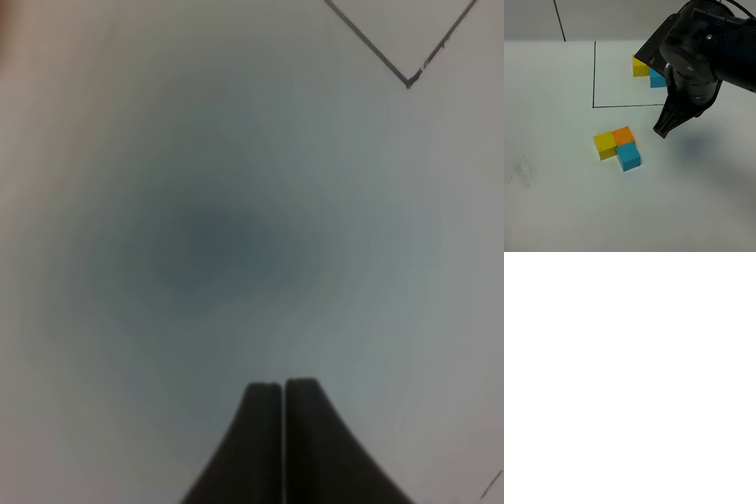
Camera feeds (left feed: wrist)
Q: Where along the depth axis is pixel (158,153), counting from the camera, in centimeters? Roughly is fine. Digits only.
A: 26
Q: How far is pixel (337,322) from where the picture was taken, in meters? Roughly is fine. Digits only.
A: 0.30
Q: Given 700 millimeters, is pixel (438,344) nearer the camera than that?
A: yes
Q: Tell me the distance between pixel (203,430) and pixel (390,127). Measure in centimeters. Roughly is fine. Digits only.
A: 16
